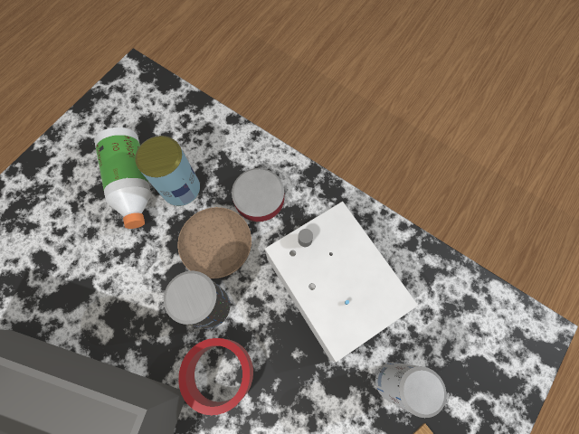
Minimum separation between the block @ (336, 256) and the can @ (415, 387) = 4.6 cm
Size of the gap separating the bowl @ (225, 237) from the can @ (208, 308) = 0.6 cm
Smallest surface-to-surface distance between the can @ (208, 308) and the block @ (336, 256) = 8.1 cm
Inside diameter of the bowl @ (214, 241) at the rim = 11.2 cm
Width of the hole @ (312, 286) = 1.0 cm
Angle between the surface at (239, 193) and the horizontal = 1°
